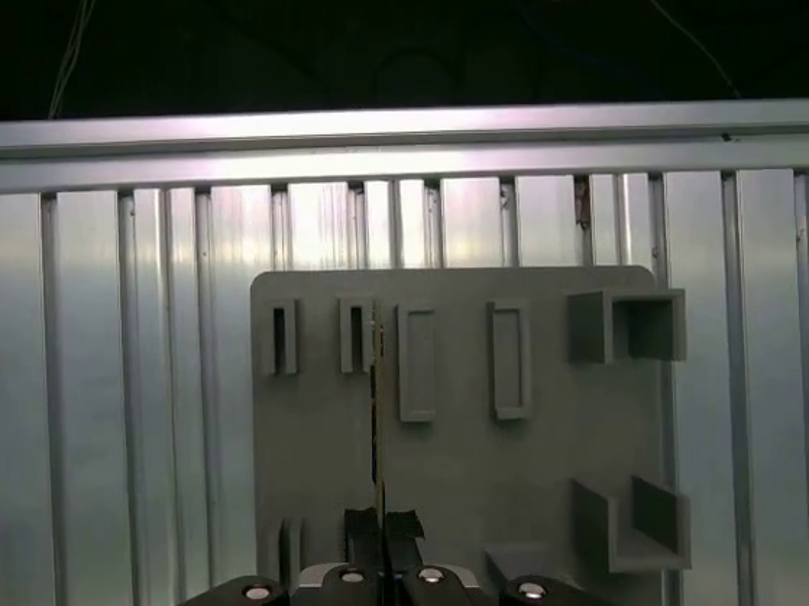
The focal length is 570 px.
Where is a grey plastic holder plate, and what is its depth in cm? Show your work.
Pixel: (521, 402)
Endpoints: (255, 446), (659, 440)
Apparent span = sqrt((659 - 255)^2 + (446 - 440)^2) = 404 px
Physical span: about 20.7 cm
Distance = focal length * physical span / apparent span = 570 * 20.7 / 404 = 29.2 cm
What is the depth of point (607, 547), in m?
0.254
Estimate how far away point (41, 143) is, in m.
0.293
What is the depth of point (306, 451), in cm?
28.8
